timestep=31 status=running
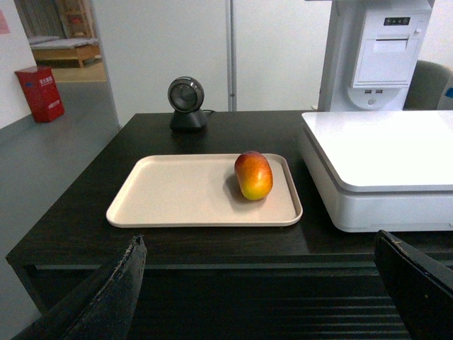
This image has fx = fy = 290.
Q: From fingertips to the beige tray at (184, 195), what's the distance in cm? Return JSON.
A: {"estimate_cm": 41}
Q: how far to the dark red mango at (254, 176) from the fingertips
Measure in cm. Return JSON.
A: {"estimate_cm": 36}
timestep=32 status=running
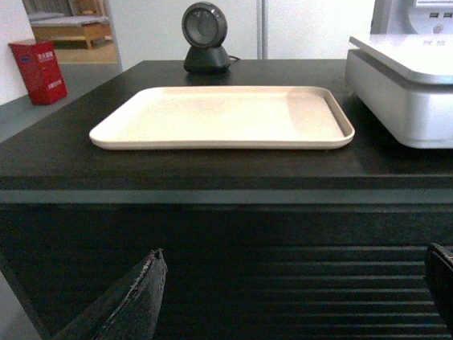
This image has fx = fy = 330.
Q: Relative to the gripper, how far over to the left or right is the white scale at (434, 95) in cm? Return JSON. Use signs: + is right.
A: {"right_cm": 15}
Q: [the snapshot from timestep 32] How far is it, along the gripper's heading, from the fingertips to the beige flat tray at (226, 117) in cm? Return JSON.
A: {"estimate_cm": 36}
